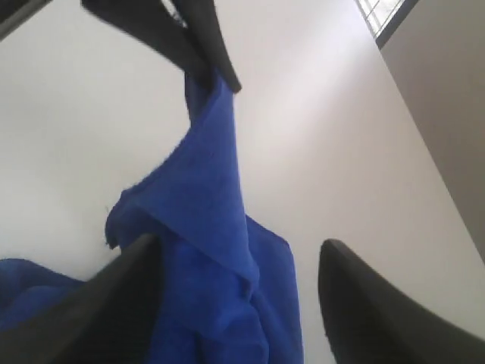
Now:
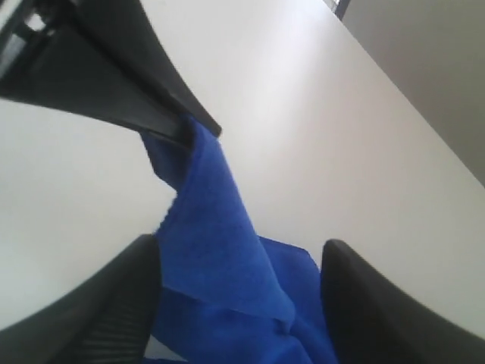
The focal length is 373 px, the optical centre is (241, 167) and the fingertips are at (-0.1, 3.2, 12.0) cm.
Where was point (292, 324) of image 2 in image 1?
[253, 291]
